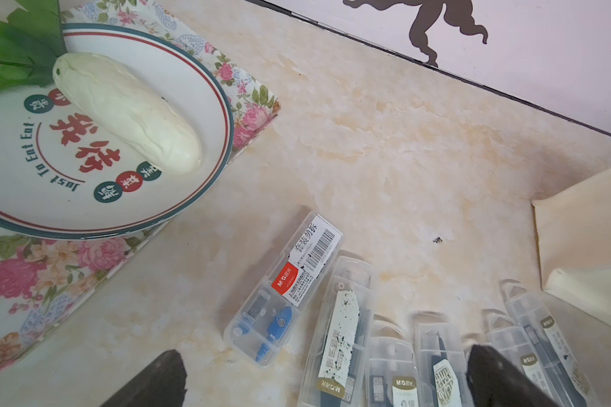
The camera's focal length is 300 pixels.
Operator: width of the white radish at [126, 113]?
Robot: ~4.4cm
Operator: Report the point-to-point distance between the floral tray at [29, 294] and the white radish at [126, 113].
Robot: ~12.8cm
